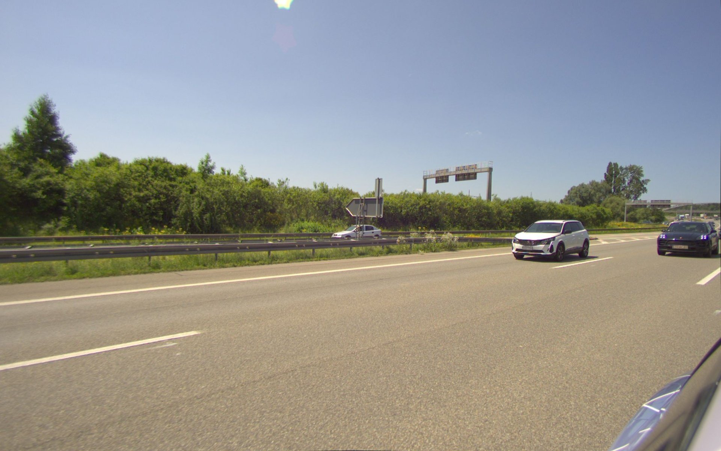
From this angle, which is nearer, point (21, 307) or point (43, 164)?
point (21, 307)

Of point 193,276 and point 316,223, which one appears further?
point 316,223

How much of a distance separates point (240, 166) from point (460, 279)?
3061cm

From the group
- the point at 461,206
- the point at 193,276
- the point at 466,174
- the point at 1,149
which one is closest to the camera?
the point at 193,276

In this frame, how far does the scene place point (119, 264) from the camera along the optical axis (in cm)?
1067

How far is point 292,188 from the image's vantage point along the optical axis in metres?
37.4

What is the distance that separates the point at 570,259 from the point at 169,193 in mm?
28250

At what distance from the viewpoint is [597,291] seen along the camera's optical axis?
26.3 feet

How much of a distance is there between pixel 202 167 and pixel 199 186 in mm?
5153

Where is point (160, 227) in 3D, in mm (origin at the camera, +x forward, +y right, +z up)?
(29643, -15526, -519)

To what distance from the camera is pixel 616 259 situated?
1512 cm

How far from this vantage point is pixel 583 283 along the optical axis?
30.5 ft

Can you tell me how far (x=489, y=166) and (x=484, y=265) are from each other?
51497mm

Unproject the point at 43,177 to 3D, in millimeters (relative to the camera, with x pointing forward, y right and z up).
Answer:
(27565, -23072, 3123)

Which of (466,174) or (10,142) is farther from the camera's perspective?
(466,174)

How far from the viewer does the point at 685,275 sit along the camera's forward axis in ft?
35.1

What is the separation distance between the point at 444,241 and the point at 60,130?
106 ft

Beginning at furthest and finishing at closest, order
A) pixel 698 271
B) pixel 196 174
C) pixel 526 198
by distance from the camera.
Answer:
pixel 526 198 → pixel 196 174 → pixel 698 271

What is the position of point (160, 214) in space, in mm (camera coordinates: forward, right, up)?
(30206, -15831, 504)

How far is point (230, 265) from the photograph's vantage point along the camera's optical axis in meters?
12.1

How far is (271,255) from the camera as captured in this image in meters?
13.6

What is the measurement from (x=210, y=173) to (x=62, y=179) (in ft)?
36.2

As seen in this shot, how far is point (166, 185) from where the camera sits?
95.9 ft
